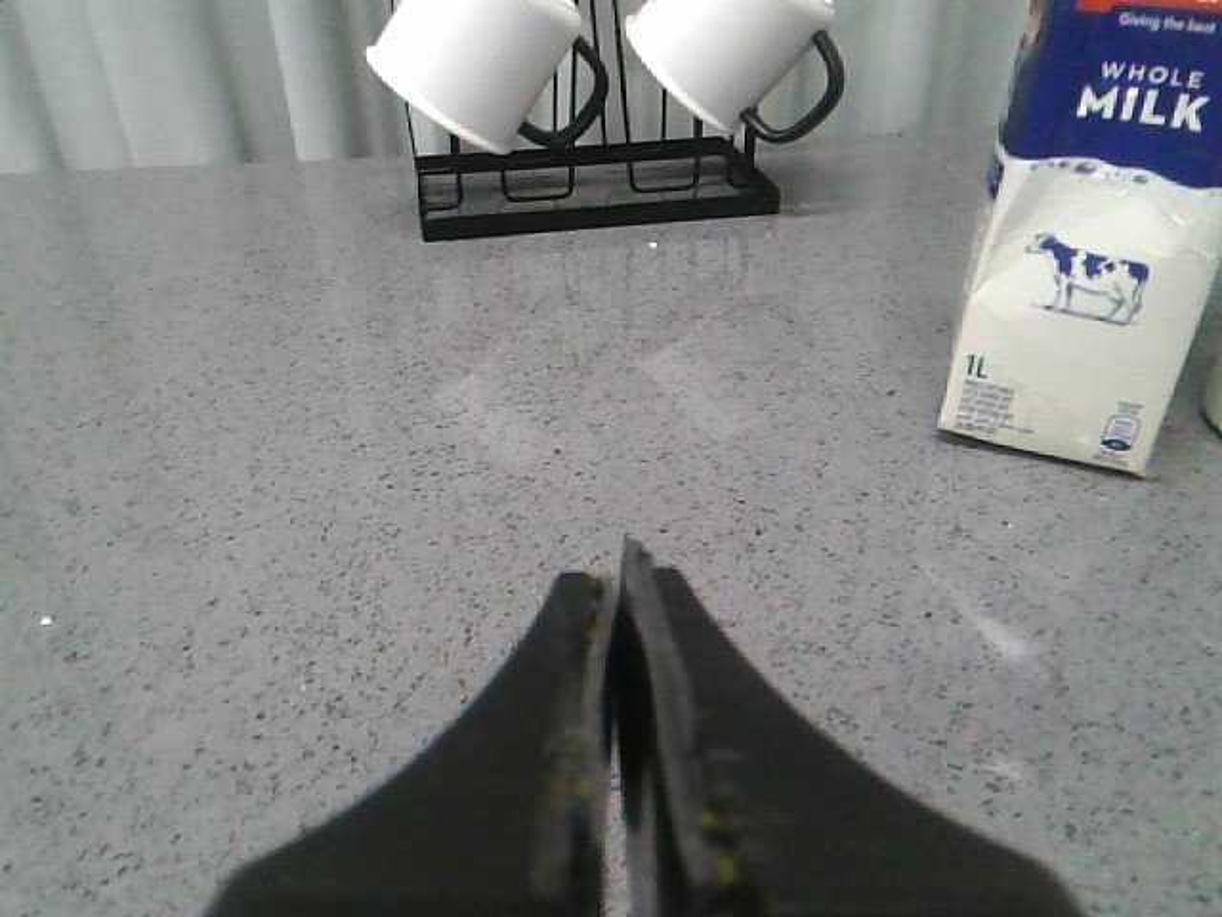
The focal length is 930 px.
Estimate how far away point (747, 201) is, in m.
0.59
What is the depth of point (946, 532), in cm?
32.4
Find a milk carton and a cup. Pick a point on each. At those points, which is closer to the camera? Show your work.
Milk carton: at (1100, 247), depth ≈ 31.2 cm
Cup: at (718, 56), depth ≈ 51.4 cm
Compare the depths: 31.2 < 51.4
Closer: milk carton
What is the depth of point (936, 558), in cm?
31.2
